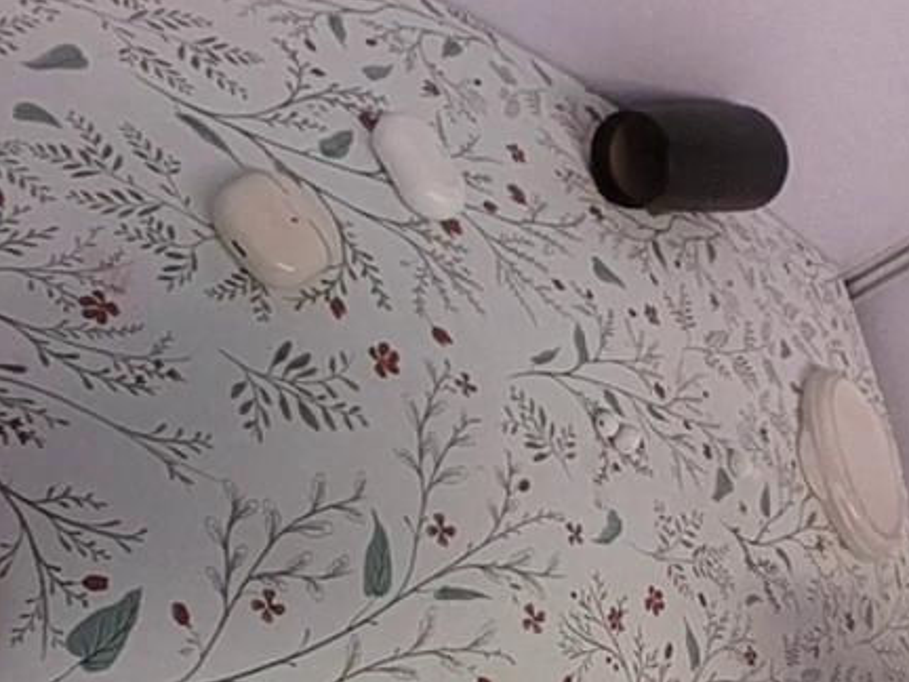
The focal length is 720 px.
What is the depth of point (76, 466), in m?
0.231
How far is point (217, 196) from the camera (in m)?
0.308
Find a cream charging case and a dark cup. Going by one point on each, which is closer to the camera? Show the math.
Cream charging case: pixel (272, 224), depth ≈ 28.8 cm
Dark cup: pixel (689, 154), depth ≈ 45.9 cm
Compare the depths: 28.8 < 45.9
Closer: cream charging case
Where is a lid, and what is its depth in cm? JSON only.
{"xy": [849, 451], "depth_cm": 52.3}
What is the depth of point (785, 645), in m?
0.415
